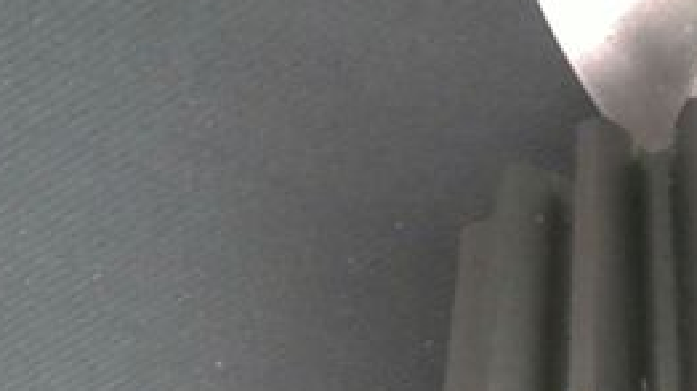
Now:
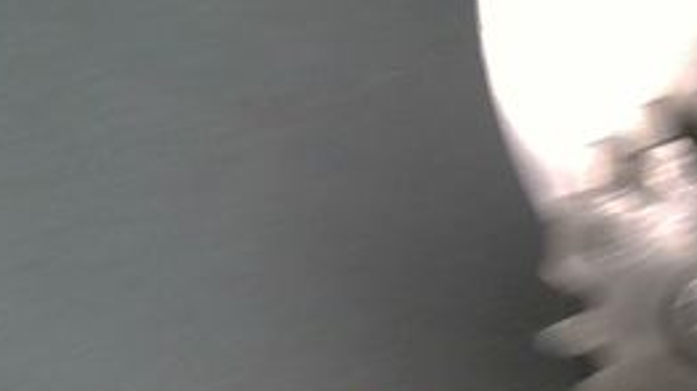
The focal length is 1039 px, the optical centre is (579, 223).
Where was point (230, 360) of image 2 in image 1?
[177, 269]
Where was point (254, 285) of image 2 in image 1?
[198, 176]
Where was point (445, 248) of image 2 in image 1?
[435, 119]
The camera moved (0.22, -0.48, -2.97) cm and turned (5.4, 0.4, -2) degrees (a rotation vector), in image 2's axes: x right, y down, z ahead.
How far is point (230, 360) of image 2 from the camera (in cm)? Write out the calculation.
Match in image 1: (177, 269)
Lens distortion: small
Without the rotation = (177, 269) rotated by (-5.4, -0.4, 2) degrees = (162, 354)
Disparity in x = 162 − 230 = -68 px
Pixels from centre = 162 − 579 = -417 px
Depth = (focal length × move right − pixels from centre × move ahead) / disparity = (1039 × 0.22 − (-417) × (-2.97)) / (-68) = (228.58 − 1238.49) / (-68) = -1009.91 / (-68) = 14.9 cm
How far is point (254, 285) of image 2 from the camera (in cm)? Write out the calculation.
Match in image 1: (198, 176)
Lens distortion: small
Without the rotation = (198, 176) rotated by (-5.4, -0.4, 2) degrees = (190, 261)
Disparity in x = 190 − 254 = -64 px
Pixels from centre = 190 − 579 = -389 px
Depth = (focal length × move right − pixels from centre × move ahead) / disparity = (1039 × 0.22 − (-389) × (-2.97)) / (-64) = (228.58 − 1155.33) / (-64) = -926.75 / (-64) = 14.5 cm
